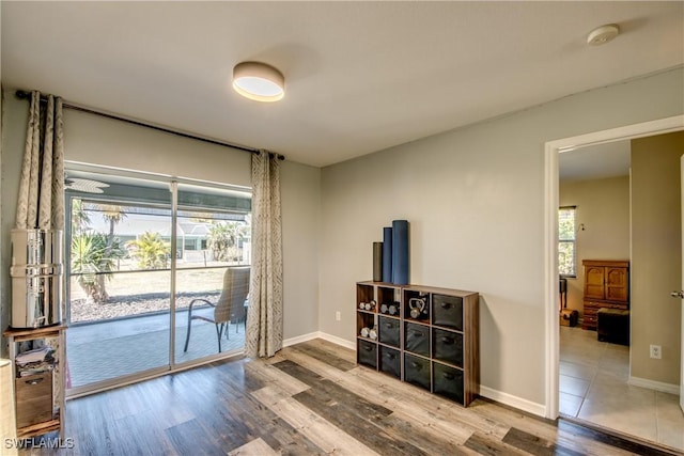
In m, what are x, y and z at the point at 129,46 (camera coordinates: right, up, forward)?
(-1.23, 1.06, 1.82)

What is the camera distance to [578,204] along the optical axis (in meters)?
5.52

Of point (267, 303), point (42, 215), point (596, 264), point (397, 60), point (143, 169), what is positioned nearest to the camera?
point (397, 60)

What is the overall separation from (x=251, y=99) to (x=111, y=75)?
0.92 m

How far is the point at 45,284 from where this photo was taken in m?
2.21

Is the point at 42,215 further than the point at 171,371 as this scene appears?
No

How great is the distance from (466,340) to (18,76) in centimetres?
387

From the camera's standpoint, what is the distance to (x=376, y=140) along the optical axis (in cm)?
346

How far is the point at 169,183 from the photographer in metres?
3.32

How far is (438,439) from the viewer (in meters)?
2.20

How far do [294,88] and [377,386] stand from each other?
2.73 meters

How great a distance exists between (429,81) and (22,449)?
3.70 m

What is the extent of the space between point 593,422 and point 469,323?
3.58ft

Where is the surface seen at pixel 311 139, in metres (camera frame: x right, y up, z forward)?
(-0.33, 0.97, 3.42)

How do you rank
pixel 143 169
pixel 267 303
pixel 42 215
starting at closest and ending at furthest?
pixel 42 215, pixel 143 169, pixel 267 303

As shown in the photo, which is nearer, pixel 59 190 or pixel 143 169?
pixel 59 190

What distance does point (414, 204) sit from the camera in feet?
11.3

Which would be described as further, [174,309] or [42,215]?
[174,309]

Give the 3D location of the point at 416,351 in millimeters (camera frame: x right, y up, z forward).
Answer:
(707, -1180, 2988)

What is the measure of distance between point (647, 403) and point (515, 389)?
114 centimetres

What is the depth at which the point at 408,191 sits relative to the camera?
3.50 m

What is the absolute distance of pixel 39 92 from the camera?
2.41 m

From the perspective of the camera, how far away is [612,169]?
4.67 m
